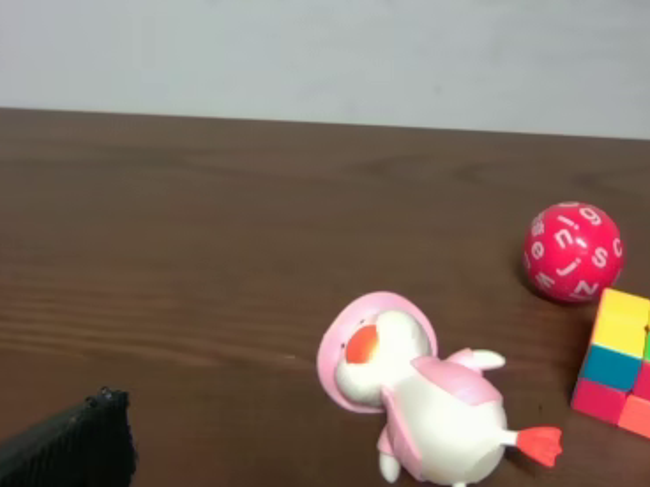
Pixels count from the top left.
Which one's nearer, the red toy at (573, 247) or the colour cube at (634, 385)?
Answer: the colour cube
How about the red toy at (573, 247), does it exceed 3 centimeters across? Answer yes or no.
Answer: Yes
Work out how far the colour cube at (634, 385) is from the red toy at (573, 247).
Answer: 9.3 centimeters
